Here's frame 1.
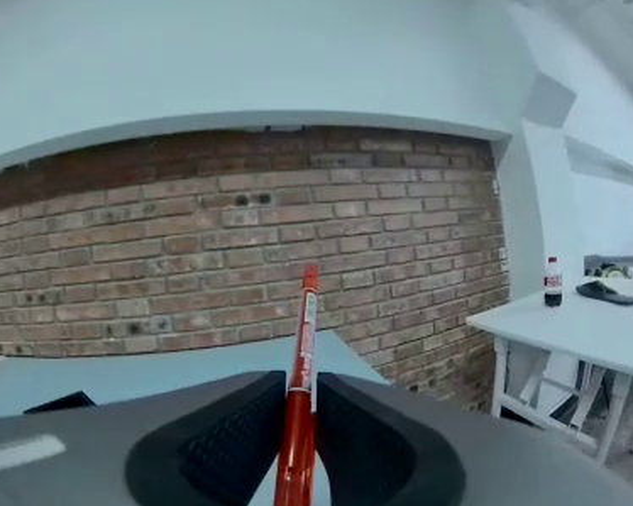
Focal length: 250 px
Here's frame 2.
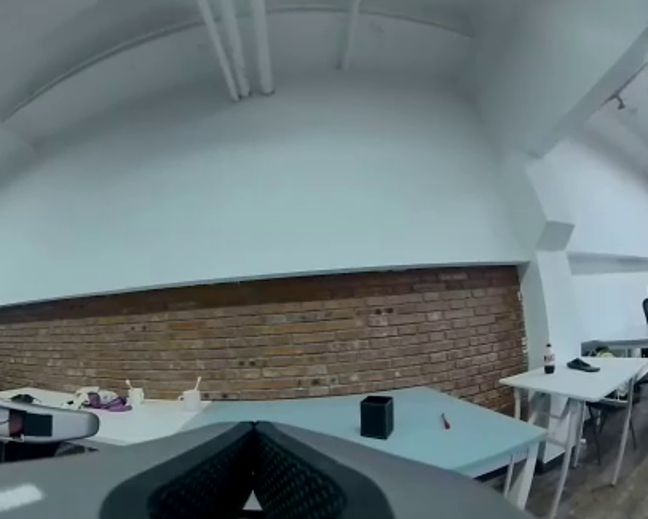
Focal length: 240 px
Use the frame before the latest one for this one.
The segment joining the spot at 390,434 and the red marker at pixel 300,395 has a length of two inches.
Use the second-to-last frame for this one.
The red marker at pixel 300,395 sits four inches from the camera.
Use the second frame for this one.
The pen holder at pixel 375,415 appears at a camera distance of twenty-six inches.
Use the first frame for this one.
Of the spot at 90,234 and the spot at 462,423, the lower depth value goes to the spot at 462,423.
